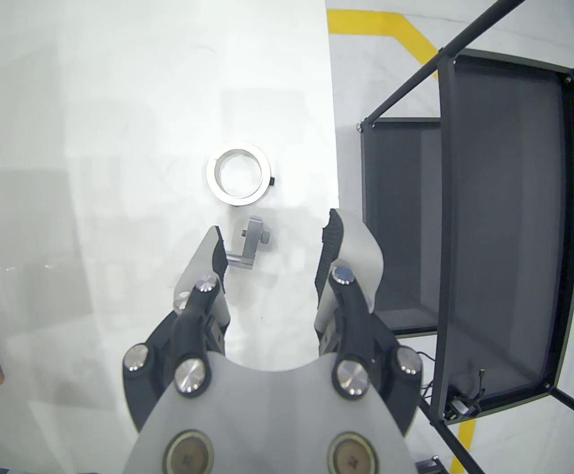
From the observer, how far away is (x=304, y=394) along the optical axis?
0.178 ft

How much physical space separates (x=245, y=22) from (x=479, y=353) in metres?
0.722

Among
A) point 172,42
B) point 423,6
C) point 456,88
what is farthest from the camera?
point 423,6

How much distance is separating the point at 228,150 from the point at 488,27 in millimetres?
460

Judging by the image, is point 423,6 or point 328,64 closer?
point 328,64

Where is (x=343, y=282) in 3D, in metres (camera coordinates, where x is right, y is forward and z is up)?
(0.025, 0.084, -0.022)

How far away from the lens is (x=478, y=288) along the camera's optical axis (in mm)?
430

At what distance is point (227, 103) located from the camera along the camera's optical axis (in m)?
0.166

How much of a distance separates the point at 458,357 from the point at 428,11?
118.9 cm

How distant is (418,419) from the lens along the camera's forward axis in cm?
92.2

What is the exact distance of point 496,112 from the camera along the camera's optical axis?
0.396 m

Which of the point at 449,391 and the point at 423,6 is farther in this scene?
the point at 423,6

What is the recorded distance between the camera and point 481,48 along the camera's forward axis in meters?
0.757

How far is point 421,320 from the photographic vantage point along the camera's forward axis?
0.819 metres

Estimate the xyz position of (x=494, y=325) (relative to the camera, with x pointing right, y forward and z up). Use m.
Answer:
(0.492, 0.441, -0.224)

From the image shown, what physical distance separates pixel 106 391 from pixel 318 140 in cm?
30.5

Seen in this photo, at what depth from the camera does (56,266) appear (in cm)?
17.1

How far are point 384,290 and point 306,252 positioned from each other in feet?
2.467

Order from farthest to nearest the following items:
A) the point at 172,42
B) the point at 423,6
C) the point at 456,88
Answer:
the point at 423,6 → the point at 456,88 → the point at 172,42

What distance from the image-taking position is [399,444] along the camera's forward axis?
1.79 inches

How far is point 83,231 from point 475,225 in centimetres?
62.1

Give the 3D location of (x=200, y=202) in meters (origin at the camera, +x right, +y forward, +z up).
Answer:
(-0.065, 0.174, 0.021)

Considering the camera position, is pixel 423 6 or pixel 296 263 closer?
pixel 296 263
